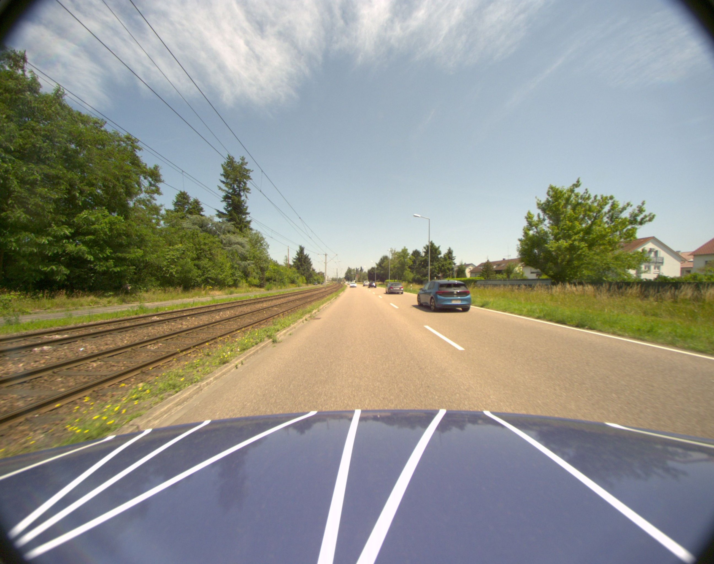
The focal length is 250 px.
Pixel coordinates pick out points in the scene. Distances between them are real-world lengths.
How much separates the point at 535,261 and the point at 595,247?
243 inches

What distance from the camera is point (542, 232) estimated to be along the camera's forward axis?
26024 mm

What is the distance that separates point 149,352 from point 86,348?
173 cm

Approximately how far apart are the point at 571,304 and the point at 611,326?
20.0ft

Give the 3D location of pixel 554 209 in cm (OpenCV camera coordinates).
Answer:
(1820, -701, 2332)

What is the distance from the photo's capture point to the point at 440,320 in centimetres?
1014

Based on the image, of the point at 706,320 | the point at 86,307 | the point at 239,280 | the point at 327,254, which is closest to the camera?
the point at 706,320

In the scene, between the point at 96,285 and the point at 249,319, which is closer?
the point at 249,319

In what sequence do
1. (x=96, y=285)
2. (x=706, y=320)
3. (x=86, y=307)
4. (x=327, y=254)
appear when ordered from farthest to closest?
(x=327, y=254)
(x=96, y=285)
(x=86, y=307)
(x=706, y=320)

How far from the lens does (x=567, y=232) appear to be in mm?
22648

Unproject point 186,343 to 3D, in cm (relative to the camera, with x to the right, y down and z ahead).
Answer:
(-484, 166, 708)

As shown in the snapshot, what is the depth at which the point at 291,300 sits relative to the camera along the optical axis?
2205 centimetres

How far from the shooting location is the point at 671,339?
20.6ft

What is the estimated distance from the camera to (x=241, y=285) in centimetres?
3655

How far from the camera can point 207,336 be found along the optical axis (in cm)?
797

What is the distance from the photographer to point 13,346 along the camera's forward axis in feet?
20.9

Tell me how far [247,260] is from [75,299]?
26891 mm

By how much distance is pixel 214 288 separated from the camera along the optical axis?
28684 millimetres

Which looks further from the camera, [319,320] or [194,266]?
[194,266]

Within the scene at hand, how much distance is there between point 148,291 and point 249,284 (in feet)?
58.3

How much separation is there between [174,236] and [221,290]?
9.36m

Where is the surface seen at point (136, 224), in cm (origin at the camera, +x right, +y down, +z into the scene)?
(-1690, -464, 1911)

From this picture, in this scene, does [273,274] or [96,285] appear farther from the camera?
[273,274]
